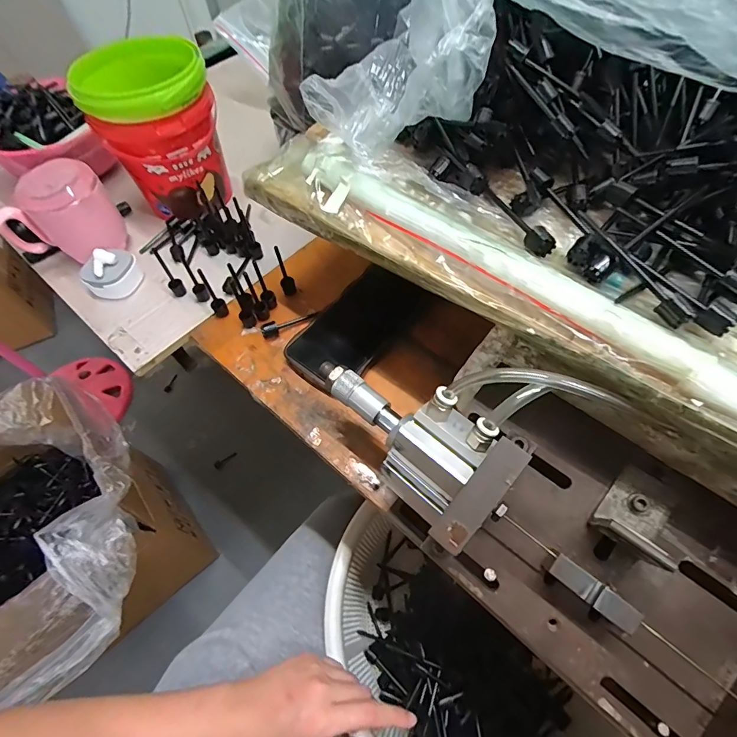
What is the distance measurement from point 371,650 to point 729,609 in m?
0.39

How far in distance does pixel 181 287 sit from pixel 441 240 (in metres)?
0.31

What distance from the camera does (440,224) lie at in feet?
0.90

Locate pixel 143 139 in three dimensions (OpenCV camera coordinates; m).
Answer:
(-0.232, -0.236, 0.416)

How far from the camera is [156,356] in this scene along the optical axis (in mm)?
414

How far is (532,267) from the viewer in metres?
0.24

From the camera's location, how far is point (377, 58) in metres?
0.31

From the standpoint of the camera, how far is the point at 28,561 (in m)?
0.72

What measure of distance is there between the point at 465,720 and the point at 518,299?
1.510 feet

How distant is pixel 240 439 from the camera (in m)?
1.11

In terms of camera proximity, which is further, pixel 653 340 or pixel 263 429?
pixel 263 429

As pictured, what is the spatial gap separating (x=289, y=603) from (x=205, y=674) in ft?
0.32

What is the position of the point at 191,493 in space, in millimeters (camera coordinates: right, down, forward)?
(-460, 324, 1049)

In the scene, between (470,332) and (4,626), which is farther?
(4,626)

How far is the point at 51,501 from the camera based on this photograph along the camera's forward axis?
77.9 cm

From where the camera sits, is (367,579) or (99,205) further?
(367,579)

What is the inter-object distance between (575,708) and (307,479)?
707 mm

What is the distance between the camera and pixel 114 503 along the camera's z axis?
23.24 inches

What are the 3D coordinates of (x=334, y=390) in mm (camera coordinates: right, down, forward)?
(-25, 16, 300)

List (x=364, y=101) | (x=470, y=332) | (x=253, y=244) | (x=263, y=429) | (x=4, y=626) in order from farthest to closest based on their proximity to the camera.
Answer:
1. (x=263, y=429)
2. (x=4, y=626)
3. (x=253, y=244)
4. (x=470, y=332)
5. (x=364, y=101)

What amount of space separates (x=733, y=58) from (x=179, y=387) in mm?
1289

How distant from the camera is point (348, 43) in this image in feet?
1.25

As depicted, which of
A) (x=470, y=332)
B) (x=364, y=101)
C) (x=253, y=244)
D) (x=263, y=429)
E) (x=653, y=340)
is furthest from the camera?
(x=263, y=429)
